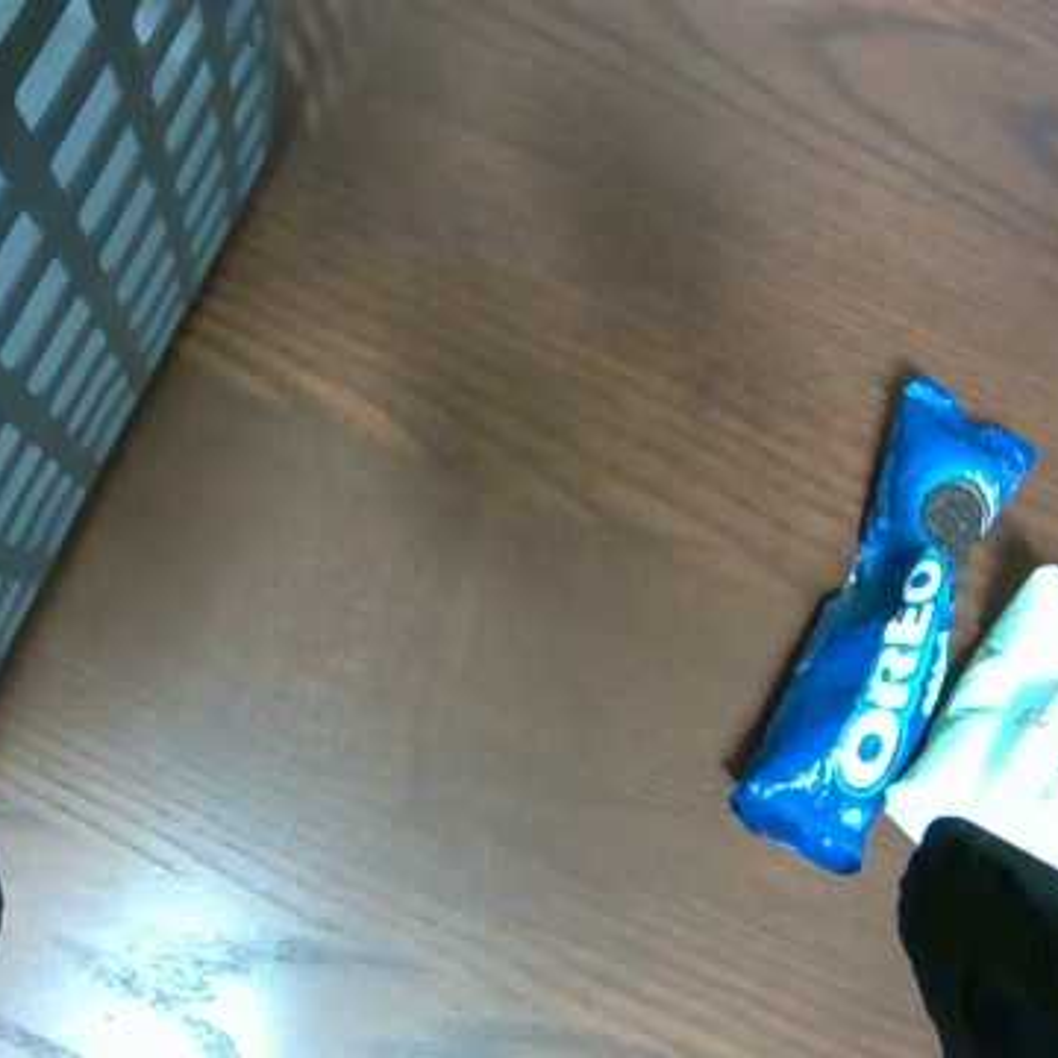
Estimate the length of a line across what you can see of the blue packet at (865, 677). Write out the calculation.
True size ≈ 18.1 cm
Endpoints: (793, 847), (974, 423)
Size in pixels = sqrt((974 - 793)^2 + (847 - 423)^2) = 461 px
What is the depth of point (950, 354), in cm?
40.9
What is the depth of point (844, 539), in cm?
39.3
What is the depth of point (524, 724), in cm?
37.1
